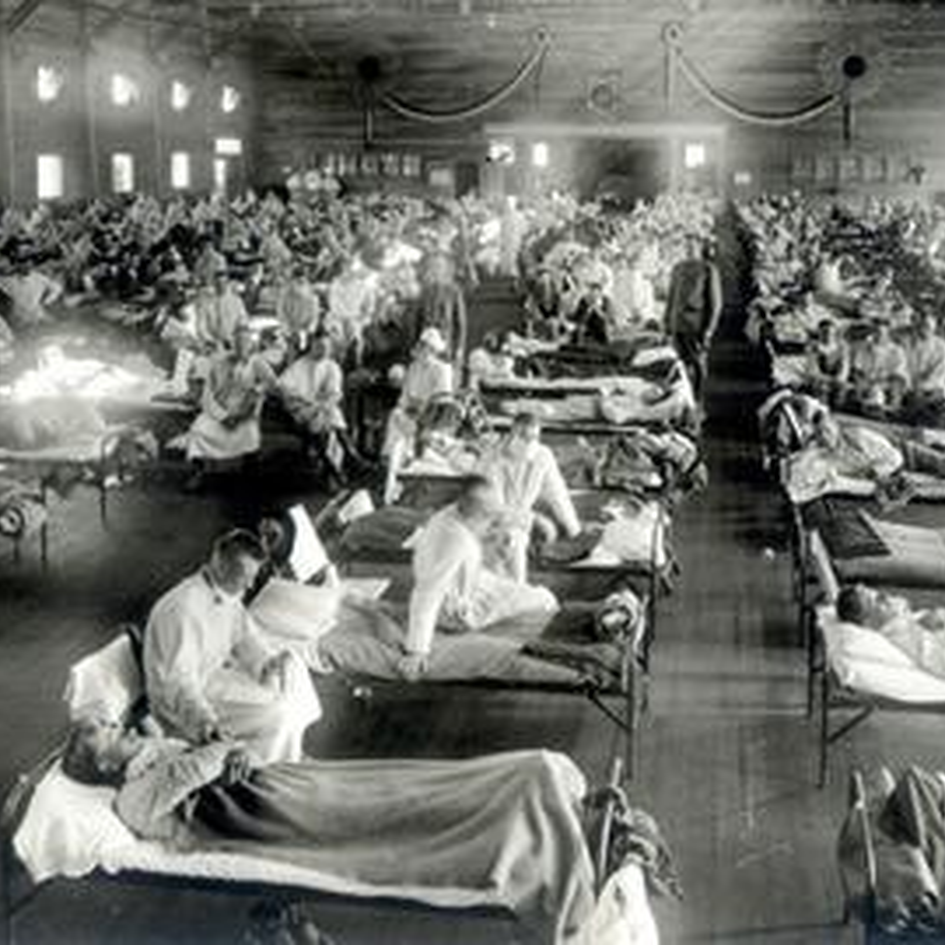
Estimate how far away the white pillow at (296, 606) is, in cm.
658.2
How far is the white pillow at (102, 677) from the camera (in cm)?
532.0
